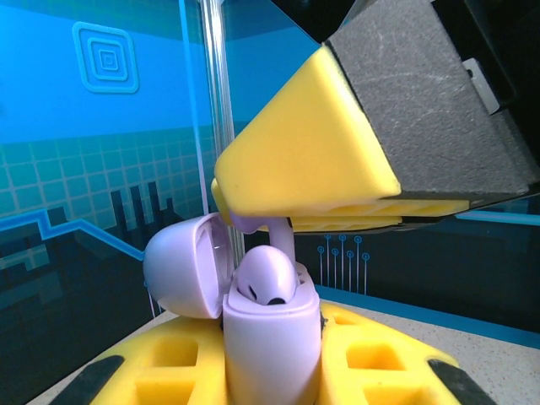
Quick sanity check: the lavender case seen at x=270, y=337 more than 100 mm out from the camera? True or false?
false
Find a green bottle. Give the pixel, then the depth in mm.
green bottle not visible
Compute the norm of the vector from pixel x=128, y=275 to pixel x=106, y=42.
447 mm
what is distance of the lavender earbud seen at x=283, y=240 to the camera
83 mm
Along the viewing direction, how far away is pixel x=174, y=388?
58 mm
